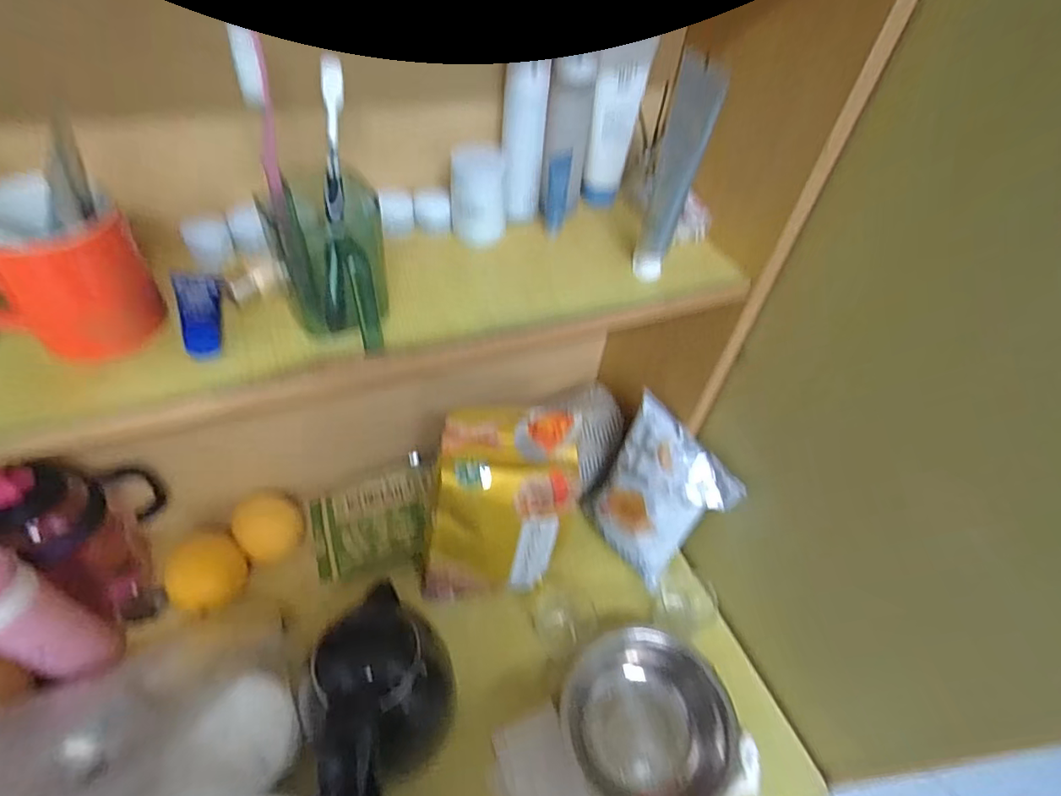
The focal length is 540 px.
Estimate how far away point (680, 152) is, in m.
0.439
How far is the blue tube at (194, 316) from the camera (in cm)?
40.2
